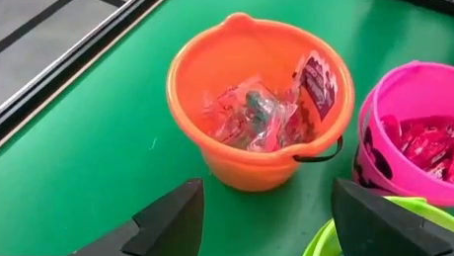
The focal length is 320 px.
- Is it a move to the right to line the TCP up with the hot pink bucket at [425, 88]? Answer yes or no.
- Yes
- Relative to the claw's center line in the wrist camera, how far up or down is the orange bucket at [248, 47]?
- Up by 1.2 inches
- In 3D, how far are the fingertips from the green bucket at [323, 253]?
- 6.2 inches
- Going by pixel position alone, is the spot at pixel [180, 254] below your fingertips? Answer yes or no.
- Yes
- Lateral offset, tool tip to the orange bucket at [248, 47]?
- Left by 0.2 inches
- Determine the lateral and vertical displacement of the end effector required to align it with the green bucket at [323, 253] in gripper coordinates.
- Right by 2.0 inches; down by 4.3 inches
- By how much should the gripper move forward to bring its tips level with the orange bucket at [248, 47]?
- 10.3 inches
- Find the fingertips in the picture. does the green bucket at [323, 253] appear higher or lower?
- Lower
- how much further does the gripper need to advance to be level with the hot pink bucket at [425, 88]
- 10.0 inches
